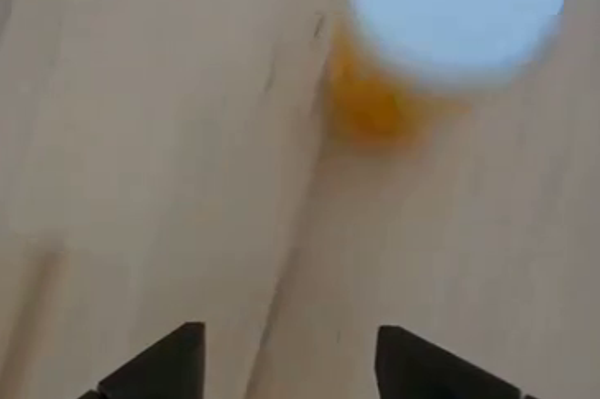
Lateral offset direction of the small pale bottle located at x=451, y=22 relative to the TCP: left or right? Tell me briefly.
Right, I think.
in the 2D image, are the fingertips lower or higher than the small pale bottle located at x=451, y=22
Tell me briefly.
In the 2D image, the fingertips appear lower than the small pale bottle located at x=451, y=22.
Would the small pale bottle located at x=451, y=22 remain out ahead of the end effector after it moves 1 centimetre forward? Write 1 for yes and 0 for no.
1
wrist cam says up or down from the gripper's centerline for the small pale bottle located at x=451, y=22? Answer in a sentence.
Move up in the image.
